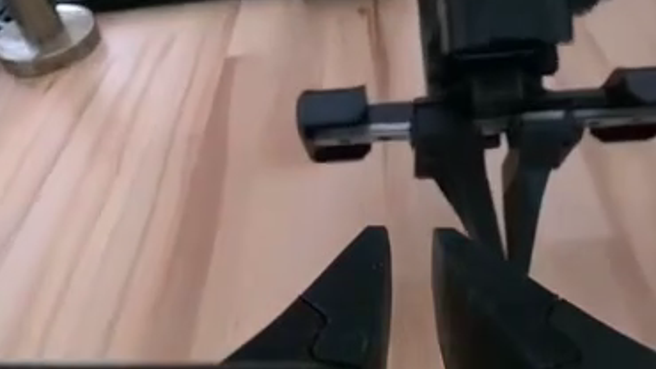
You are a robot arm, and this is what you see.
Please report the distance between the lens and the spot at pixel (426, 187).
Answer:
38.0 centimeters.
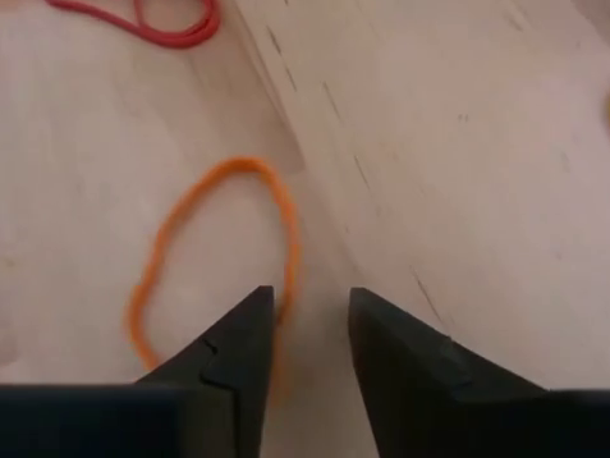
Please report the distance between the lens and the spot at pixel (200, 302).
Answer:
11.1 centimeters.
